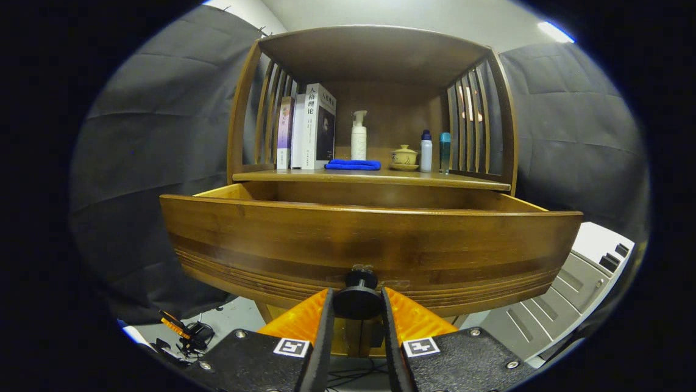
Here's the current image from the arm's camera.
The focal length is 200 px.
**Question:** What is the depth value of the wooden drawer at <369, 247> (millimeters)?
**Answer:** 138 mm

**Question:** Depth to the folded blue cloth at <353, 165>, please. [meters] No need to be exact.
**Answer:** 0.50 m

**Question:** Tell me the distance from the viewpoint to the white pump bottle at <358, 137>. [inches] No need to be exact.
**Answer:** 22 in

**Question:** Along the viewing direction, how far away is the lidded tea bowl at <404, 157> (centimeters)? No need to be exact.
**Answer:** 52 cm

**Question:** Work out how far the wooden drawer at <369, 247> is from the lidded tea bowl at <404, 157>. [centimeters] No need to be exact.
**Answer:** 44 cm

